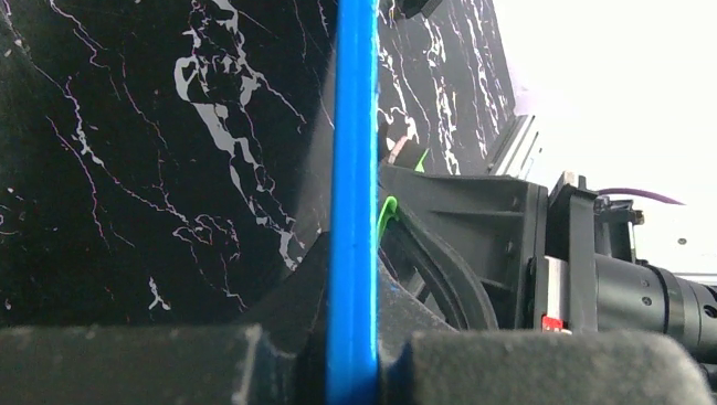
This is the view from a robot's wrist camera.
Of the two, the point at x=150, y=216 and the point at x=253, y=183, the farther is the point at x=253, y=183.
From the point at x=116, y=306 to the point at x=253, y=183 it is 9.1 cm.
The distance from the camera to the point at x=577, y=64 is 67.8 cm.
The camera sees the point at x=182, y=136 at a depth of 21.2 cm.
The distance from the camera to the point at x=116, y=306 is 18.2 cm.
